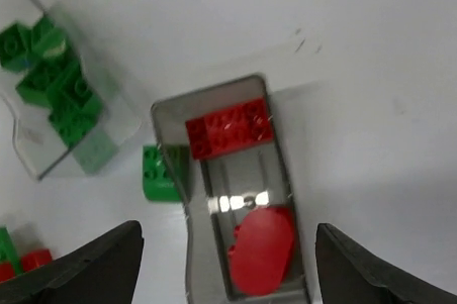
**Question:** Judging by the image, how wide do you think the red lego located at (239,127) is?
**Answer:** 3.2 cm.

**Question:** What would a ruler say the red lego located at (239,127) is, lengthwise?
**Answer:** 6.3 cm.

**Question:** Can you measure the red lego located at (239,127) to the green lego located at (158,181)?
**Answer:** 7.8 cm.

